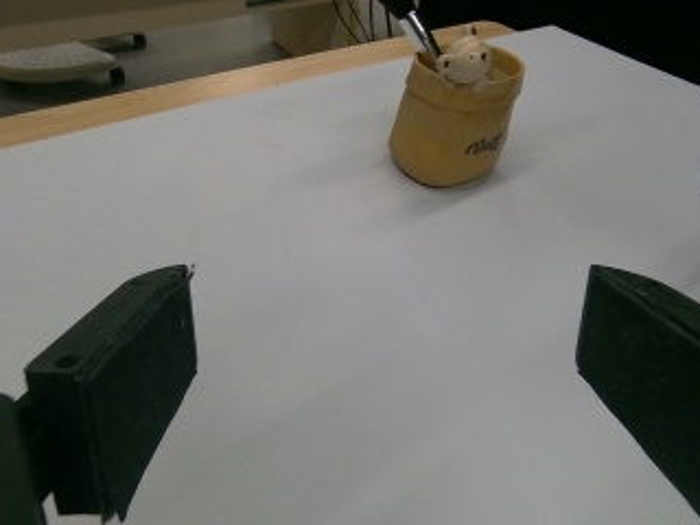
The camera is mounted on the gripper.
Input: At what distance from the camera does the spot at x=248, y=449 appear? Give it in inches. Roughly is fine. Number only.
Output: 8
Input: Which one is farther, camera-wise: the spot at x=613, y=184 or the spot at x=512, y=346?
Output: spot at x=613, y=184
Input: How far apart, point to point, are the spot at x=390, y=467 and the spot at x=351, y=57? Give it in inches. Roughly is fine. Number only.
Output: 19
Input: Need the farther of the spot at x=390, y=467 and the spot at x=171, y=42 from the camera.
Output: spot at x=171, y=42
